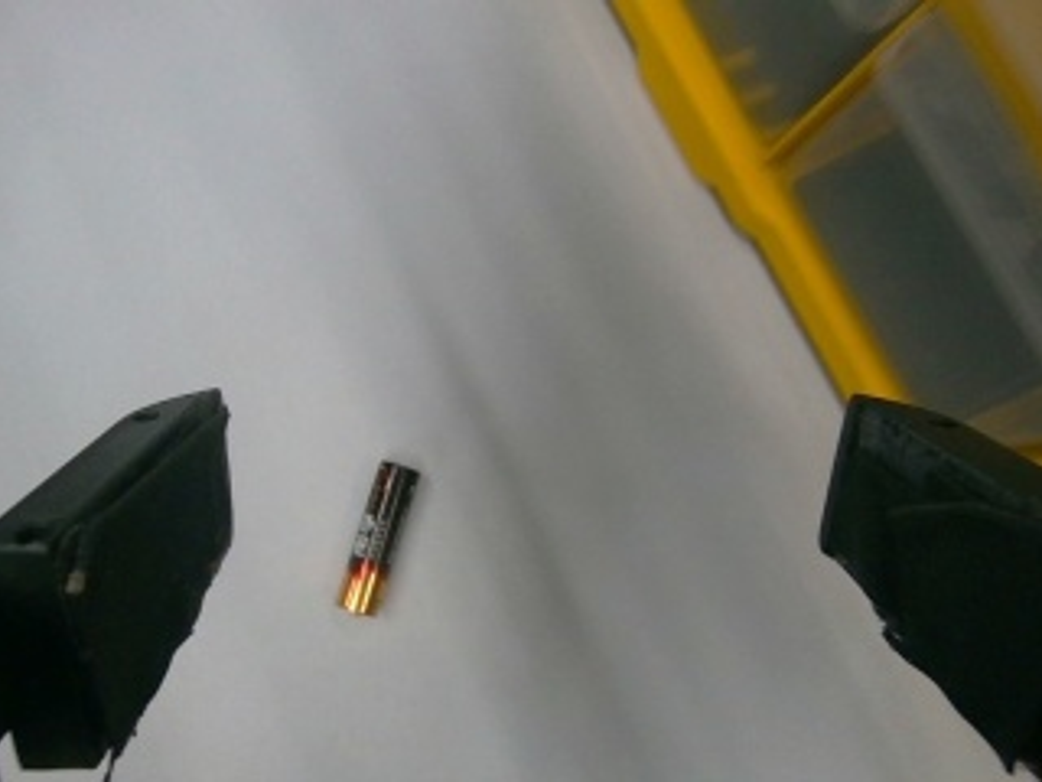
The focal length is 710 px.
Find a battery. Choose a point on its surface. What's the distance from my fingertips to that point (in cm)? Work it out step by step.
Where the fingertips would meet: at (510, 431), depth: about 11.2 cm
Battery: at (395, 480), depth: about 23.9 cm
Ahead = object depth - fingertip depth = 23.9 - 11.2 = 12.7 cm
Right of the fingertips: about -2.9 cm
Down from the fingertips: about 2.4 cm
Distance = sqrt(ahead^2 + right^2 + down^2) = sqrt(12.7^2 + (-2.9)^2 + 2.4^2) = 13.2 cm
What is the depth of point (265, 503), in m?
0.240
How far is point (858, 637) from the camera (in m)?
0.250
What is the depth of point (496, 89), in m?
0.276
